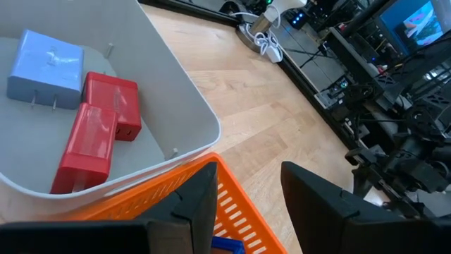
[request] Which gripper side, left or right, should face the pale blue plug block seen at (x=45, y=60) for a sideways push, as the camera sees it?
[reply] left
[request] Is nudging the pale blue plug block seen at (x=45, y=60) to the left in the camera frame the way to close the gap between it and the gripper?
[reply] no
